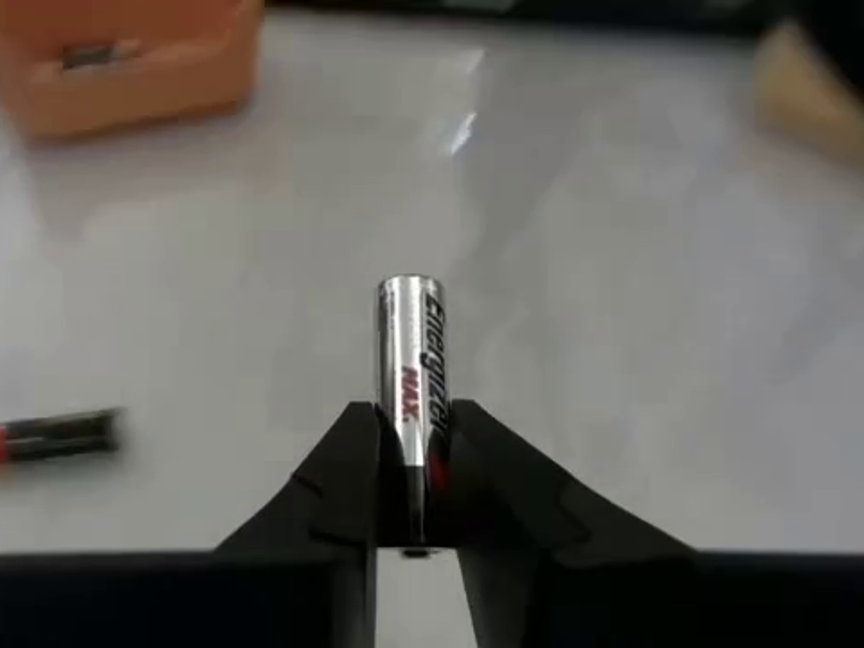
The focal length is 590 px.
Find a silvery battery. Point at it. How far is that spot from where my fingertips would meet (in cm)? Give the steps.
Where the fingertips would meet: pixel (409, 431), depth ≈ 11.0 cm
Silvery battery: pixel (413, 402), depth ≈ 9.7 cm
Forward = object depth - fingertip depth = 9.7 - 11.0 = -1.3 cm
Right of the fingertips ≈ 0.0 cm
Down from the fingertips ≈ -0.7 cm
Total distance = √(forward² + right² + down²) = √((-1.3)² + 0.0² + (-0.7)²) = 1.5 cm
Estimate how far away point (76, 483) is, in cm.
18.4
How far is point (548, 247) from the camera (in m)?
0.263
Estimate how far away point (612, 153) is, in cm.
31.4
